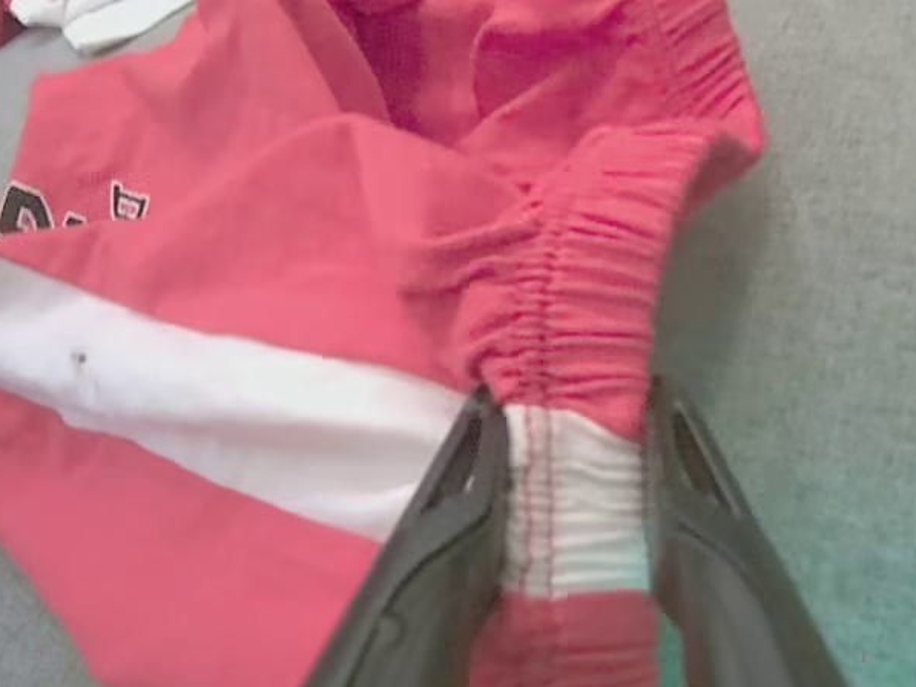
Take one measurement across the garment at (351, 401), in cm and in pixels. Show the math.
Physical size ≈ 17.1 cm
Endpoints: (55, 611), (758, 113)
Apparent size = √((758 − 55)² + (611 − 113)²) = 862 px
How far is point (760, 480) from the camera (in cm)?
12.9
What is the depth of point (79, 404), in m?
0.155
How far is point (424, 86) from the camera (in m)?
0.193
